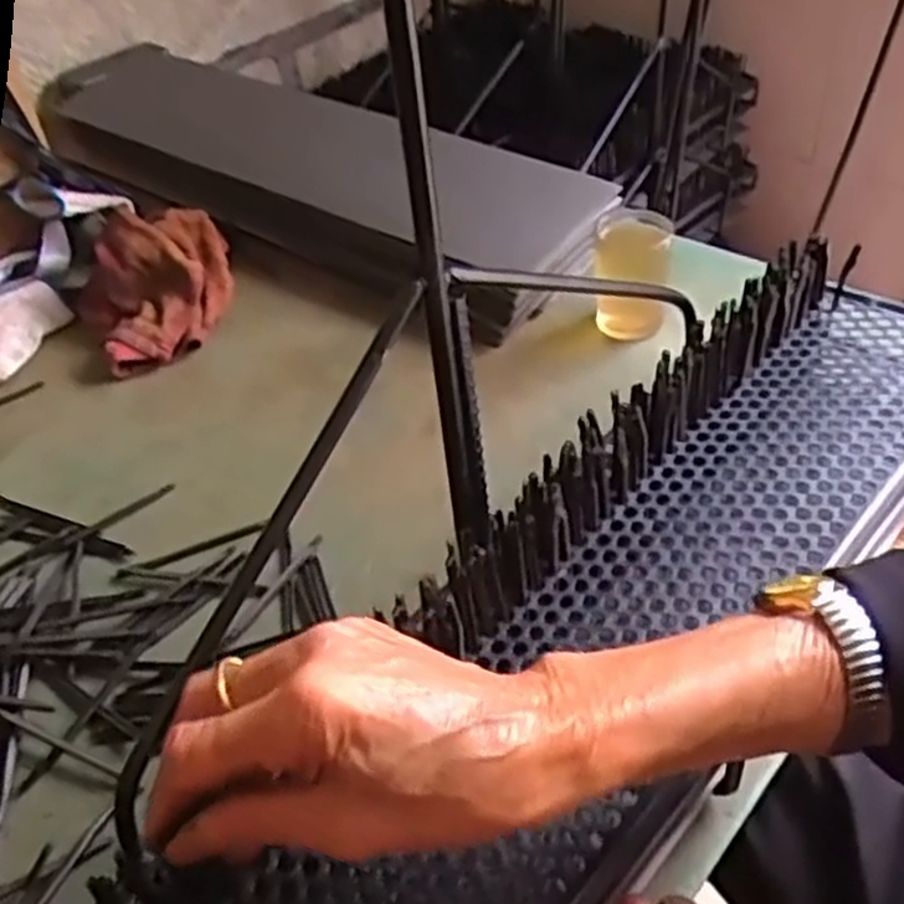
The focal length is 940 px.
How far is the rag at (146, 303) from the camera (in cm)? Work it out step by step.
Endpoints: (123, 208), (123, 377)
Real span ≈ 14.0 cm
Apparent span = 377 − 208 = 169 px
Depth = focal length × real span ÷ apparent span = 940 × 14.0 ÷ 169 = 77.9 cm
